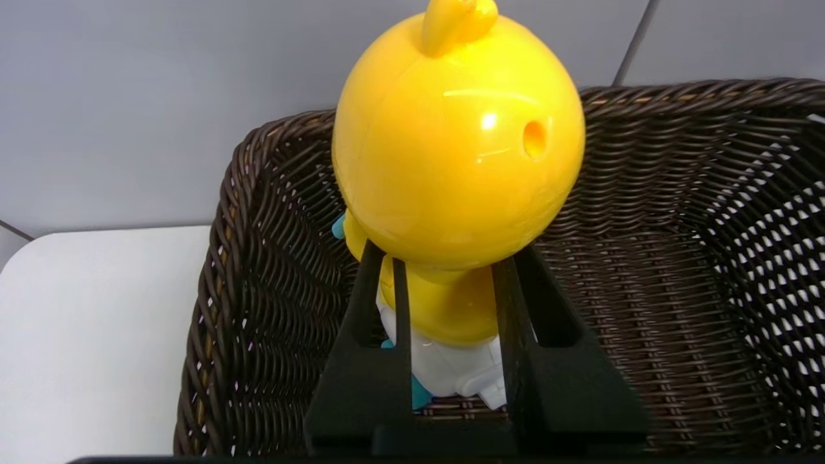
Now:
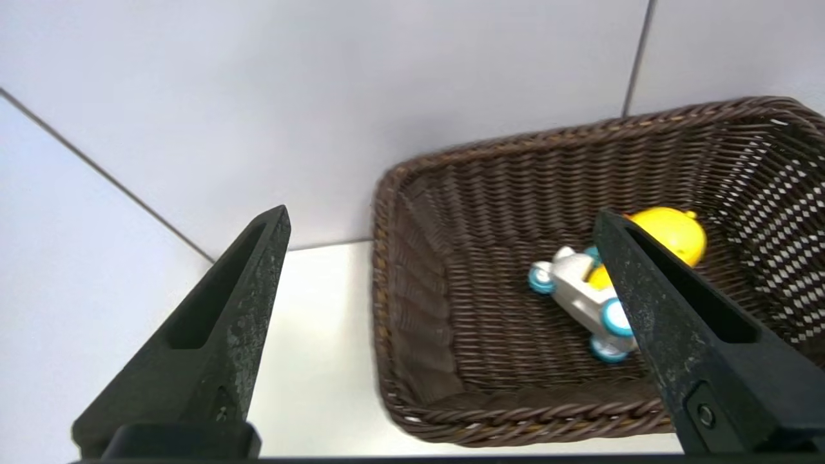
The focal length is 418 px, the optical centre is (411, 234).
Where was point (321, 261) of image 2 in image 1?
[177, 250]
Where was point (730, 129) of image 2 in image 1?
[751, 121]
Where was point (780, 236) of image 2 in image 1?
[790, 274]
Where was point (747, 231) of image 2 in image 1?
[742, 259]
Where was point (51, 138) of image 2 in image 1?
out of view
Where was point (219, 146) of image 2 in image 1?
out of view
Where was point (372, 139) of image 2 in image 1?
[230, 77]
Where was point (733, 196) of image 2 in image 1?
[730, 212]
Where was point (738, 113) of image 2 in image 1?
[770, 100]
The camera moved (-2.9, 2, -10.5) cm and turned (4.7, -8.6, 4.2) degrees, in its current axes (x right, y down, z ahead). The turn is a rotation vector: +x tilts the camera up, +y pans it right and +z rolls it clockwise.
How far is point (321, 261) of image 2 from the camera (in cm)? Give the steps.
Same point in image 1: (177, 250)
Lens distortion: small
With the camera's turn undone = (177, 250) rotated by (-4.7, 8.6, -4.2) degrees = (255, 296)
Parallax in x = 255 - 321 = -66 px
Pixels from centre = 255 - 411 = -156 px
Depth = (focal length * move right - pixels from centre * move ahead) / parallax = (418 * (-2.9) - (-156) * (-10.5)) / (-66) = (-1212.2 - 1638) / (-66) = -2850.2 / (-66) = 43.2 cm
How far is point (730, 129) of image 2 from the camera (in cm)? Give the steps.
Same point in image 1: (751, 121)
Lens distortion: small
With the camera's turn undone = (751, 121) rotated by (-4.7, 8.6, -4.2) degrees = (851, 113)
Parallax in x = 851 - 730 = 121 px
Pixels from centre = 851 - 411 = 440 px
Depth = (focal length * move right - pixels from centre * move ahead) / parallax = (418 * (-2.9) - 440 * (-10.5)) / 121 = (-1212.2 - (-4620)) / 121 = 3407.8 / 121 = 28.2 cm
